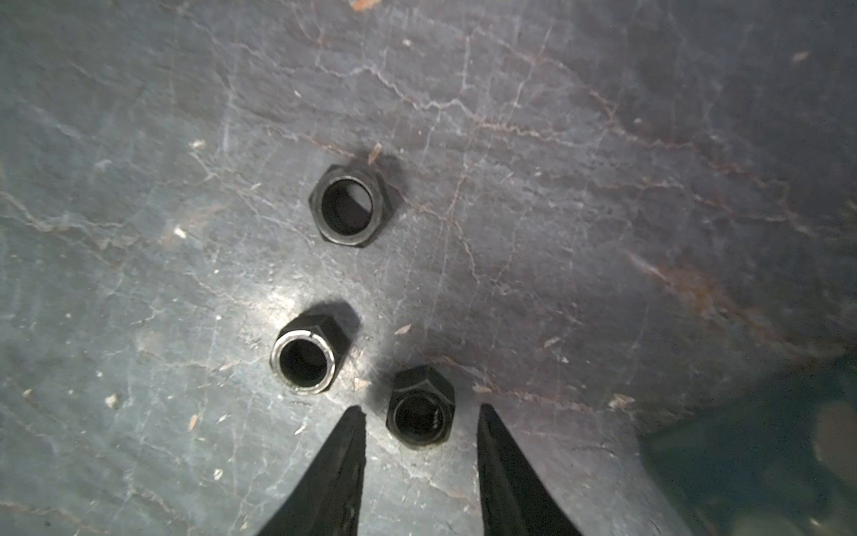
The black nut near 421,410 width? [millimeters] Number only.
20
